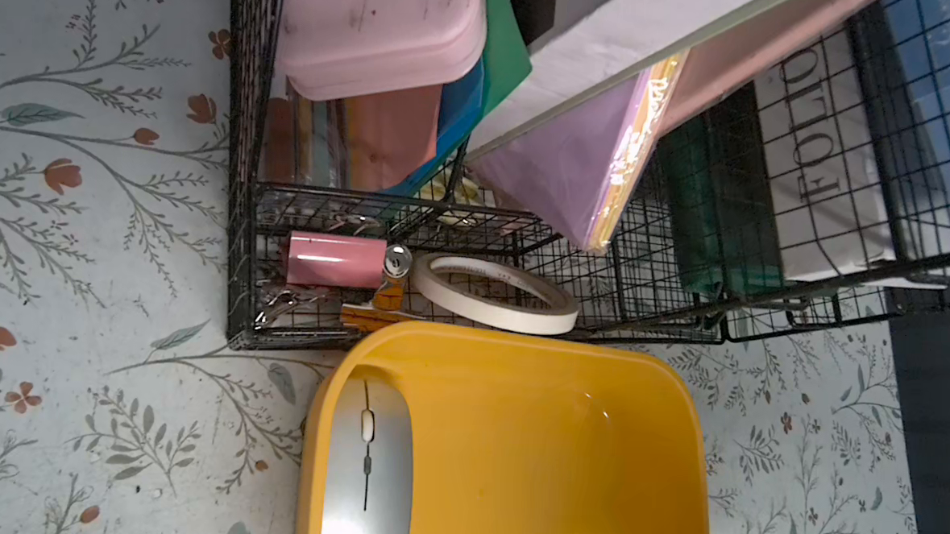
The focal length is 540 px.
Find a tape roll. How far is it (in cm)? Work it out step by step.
Pixel: (550, 320)
Endpoints: (412, 269), (576, 319)
Apparent size = sqrt((576 - 412)^2 + (319 - 269)^2) = 171 px
True size ≈ 8.7 cm
Depth = focal length * true size / apparent size = 540 * 8.7 / 171 = 27.5 cm
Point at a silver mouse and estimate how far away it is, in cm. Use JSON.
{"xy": [367, 502], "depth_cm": 26.6}
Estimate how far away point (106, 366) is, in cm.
25.4
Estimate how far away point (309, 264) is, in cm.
26.8
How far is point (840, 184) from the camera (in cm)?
20.2
